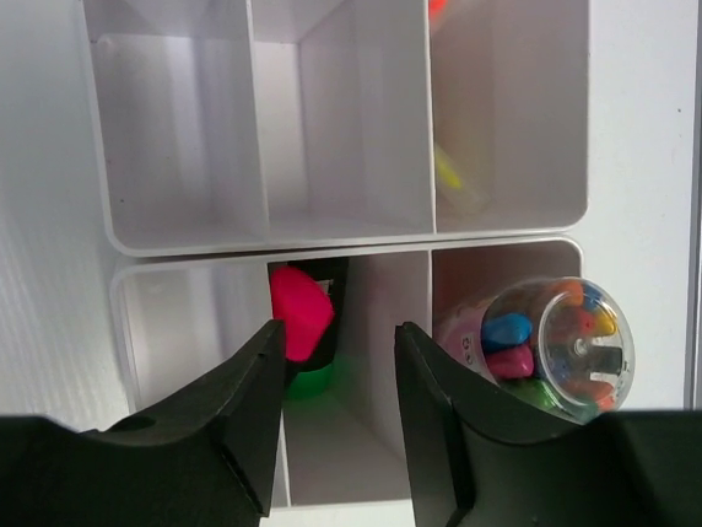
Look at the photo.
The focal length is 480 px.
Question: Need depth of the surface at (455, 324) from the camera. Measure in mm.
Answer: 159 millimeters

Question: Out of the surface at (659, 179) and the surface at (335, 27), which is closer in?
Answer: The surface at (335, 27)

Question: does the surface at (296, 124) sit closer to the lens than the surface at (573, 191) does
True or false?
Answer: False

Question: Judge whether the surface at (462, 0) lies more than 90 millimeters away from the camera. True or false?
Answer: True

Question: Say the depth of the surface at (334, 208). Measure in mm.
Answer: 227 millimeters

